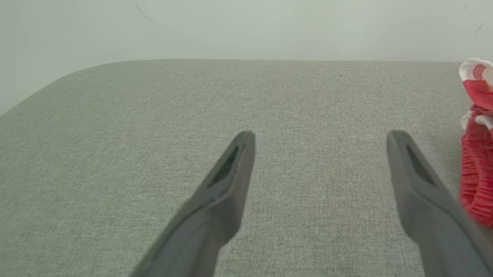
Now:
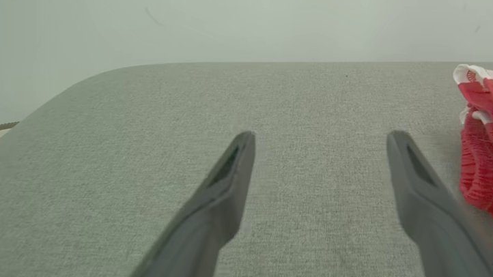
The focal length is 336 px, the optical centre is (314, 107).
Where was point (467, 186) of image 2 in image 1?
[468, 199]
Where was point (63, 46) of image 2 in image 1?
[48, 41]
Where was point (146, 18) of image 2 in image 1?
[134, 12]
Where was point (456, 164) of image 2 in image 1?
[456, 174]
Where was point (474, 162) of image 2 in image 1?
[476, 172]
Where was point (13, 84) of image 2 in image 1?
out of view
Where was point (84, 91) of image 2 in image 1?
[63, 87]
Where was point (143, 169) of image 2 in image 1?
[117, 174]
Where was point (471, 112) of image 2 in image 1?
[474, 117]
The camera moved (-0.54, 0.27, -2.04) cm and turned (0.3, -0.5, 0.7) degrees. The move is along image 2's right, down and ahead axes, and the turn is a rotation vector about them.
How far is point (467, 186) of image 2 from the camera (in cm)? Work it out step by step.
In image 1: (468, 199)
Lens distortion: small
Corrected for the turn = (468, 199) rotated by (-0.3, 0.5, -0.7) degrees = (473, 199)
Disparity in y = 199 - 186 = 13 px
Pixels from centre = 199 - 107 = 92 px
Depth = (focal length · move down - pixels from centre · move ahead) / disparity = (336 · 0.27 - 92 · (-2.04)) / 13 = (90.72 - (-187.68)) / 13 = 278.4 / 13 = 21.4 cm
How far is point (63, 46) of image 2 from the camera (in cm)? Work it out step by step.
In image 1: (48, 41)
Lens distortion: too large to triangulate
Depth by eye ≈ 58.7 cm
